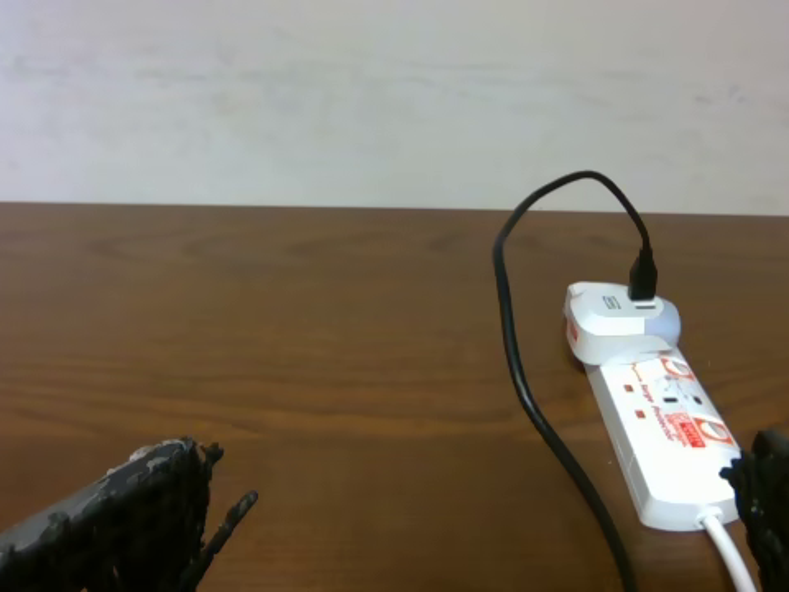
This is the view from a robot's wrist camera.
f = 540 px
What's the z-distance of the white adapter at (x=668, y=430) from the camera? A rough figure will do.
Answer: roughly 29 centimeters
In this image, is the white adapter at (x=668, y=430) narrower than 10 centimeters? Return a boolean.
Answer: true
